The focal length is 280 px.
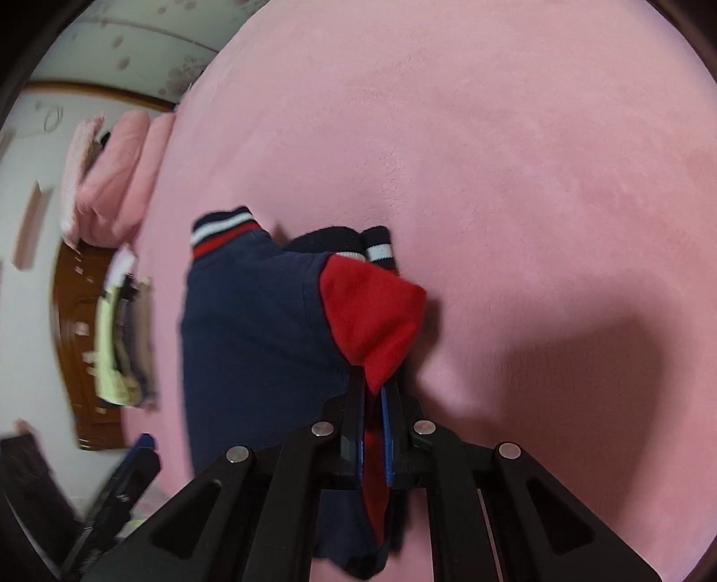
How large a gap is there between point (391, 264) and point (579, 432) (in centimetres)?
13.3

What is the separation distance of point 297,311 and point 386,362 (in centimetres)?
4.9

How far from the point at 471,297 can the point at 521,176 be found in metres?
0.072

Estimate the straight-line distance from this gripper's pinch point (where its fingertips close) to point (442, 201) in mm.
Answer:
104

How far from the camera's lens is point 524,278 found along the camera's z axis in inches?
4.48

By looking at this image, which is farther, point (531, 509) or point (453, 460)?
point (453, 460)

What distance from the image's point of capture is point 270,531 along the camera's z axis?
0.040 meters

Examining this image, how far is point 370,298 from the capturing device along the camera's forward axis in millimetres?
119

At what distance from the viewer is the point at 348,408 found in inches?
3.51

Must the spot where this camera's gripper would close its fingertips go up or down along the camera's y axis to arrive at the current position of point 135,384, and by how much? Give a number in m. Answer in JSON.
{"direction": "down", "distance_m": 0.162}

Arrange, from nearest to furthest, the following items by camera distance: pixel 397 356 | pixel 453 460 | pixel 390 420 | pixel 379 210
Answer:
1. pixel 453 460
2. pixel 390 420
3. pixel 397 356
4. pixel 379 210

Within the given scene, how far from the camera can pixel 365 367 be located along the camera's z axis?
11.4 cm

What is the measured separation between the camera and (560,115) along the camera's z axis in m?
0.098

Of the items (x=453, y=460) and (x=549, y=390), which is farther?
(x=549, y=390)

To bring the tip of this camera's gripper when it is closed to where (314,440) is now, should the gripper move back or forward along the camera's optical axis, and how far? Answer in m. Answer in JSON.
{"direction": "back", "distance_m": 0.057}

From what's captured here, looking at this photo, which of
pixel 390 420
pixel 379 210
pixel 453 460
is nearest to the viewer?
pixel 453 460

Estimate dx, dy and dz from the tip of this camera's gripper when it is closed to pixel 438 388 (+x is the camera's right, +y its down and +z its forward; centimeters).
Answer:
(3.8, 0.6, 0.4)

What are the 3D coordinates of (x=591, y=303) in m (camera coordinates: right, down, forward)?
(0.104, -0.001, 0.092)

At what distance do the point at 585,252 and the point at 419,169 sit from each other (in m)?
0.105

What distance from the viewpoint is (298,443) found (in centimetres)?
7.1

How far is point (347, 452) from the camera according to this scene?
0.237ft

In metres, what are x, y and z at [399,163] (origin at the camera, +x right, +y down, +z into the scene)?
(0.023, -0.090, 0.155)

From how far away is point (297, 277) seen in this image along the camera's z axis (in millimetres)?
126

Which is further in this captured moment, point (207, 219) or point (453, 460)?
point (207, 219)

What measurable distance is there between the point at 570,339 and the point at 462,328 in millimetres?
55

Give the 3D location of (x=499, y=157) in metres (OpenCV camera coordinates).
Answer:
(0.075, -0.081, 0.121)

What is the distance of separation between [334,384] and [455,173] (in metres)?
0.133
